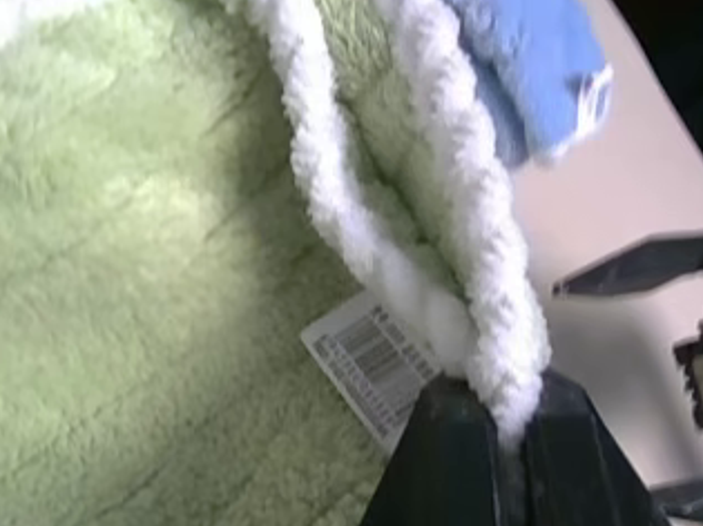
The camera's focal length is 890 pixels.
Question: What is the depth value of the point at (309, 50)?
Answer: ~11.9 cm.

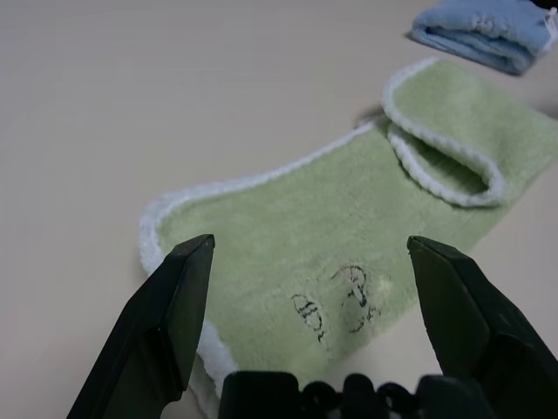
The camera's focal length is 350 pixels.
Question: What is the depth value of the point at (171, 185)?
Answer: ~25.1 cm.

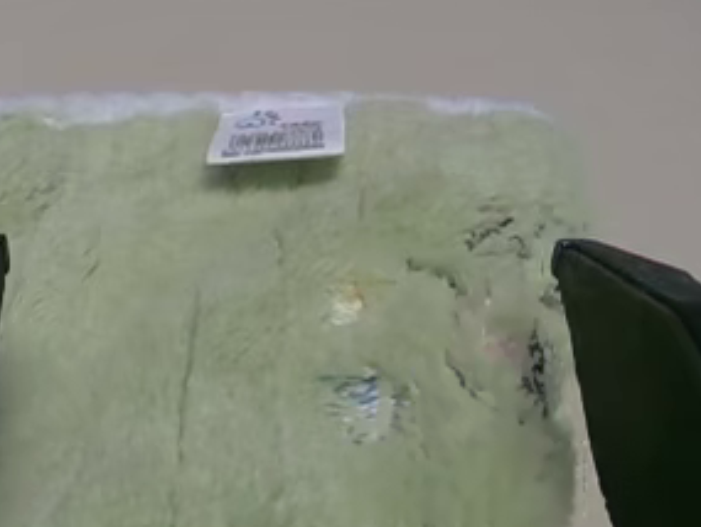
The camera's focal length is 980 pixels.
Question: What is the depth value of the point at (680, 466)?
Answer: ~10.1 cm.

